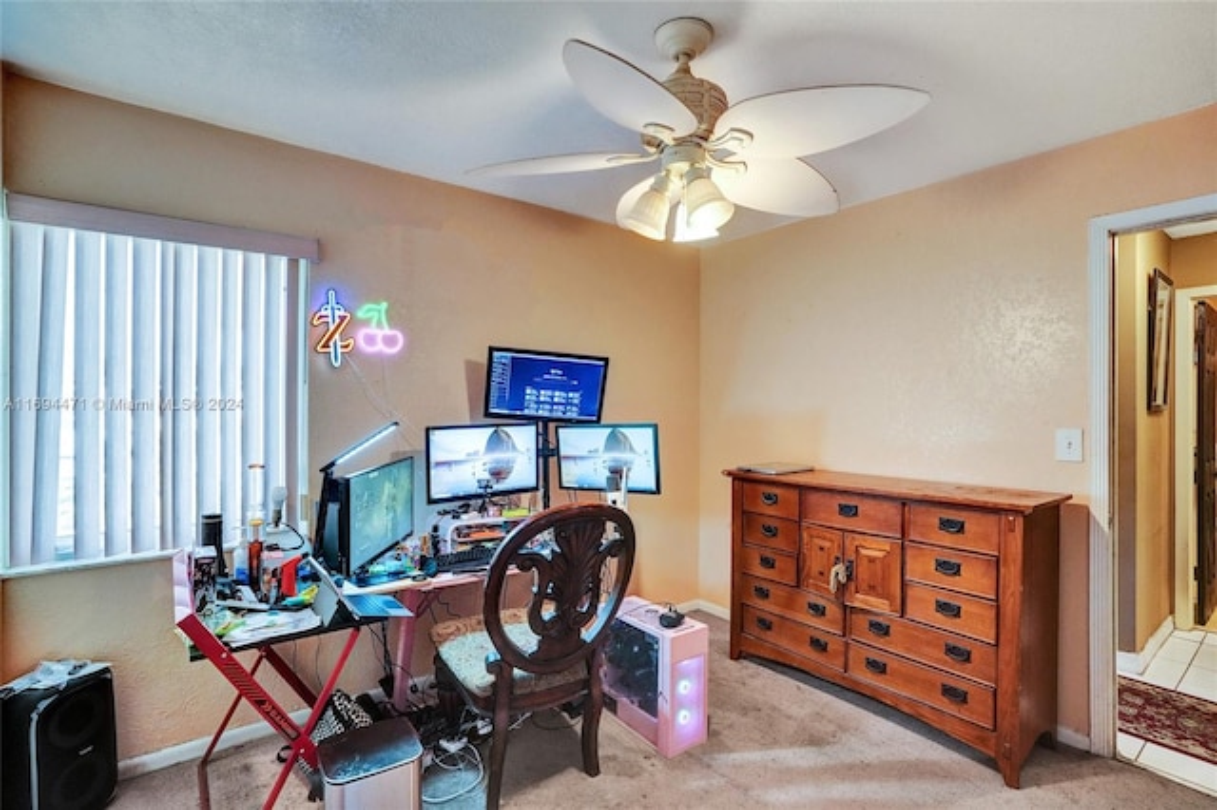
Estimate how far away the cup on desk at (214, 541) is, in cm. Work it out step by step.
Edges: (213, 513), (218, 575)
True span ≈ 22.3 cm
Span in the image = √((218 - 213)² + (575 - 513)²) = 62 px
Focal length ≈ 590 px
Depth = focal length × true span / span in the image = 590 × 22.3 / 62 = 212.2 cm
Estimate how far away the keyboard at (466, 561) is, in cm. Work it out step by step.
Edges: (435, 558), (494, 553)
True span ≈ 24.4 cm
Span in the image = √((494 - 435)² + (558 - 553)²) = 59 px
Depth = focal length × true span / span in the image = 590 × 24.4 / 59 = 244.0 cm
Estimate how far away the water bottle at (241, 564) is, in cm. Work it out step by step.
Edges: (241, 539), (241, 584)
True span ≈ 15.9 cm
Span in the image = 584 - 539 = 45 px
Depth = focal length × true span / span in the image = 590 × 15.9 / 45 = 208.5 cm
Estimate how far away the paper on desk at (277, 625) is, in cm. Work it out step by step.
Edges: (222, 640), (320, 617)
True span ≈ 30.1 cm
Span in the image = √((320 - 222)² + (640 - 617)²) = 101 px
Depth = focal length × true span / span in the image = 590 × 30.1 / 101 = 175.8 cm
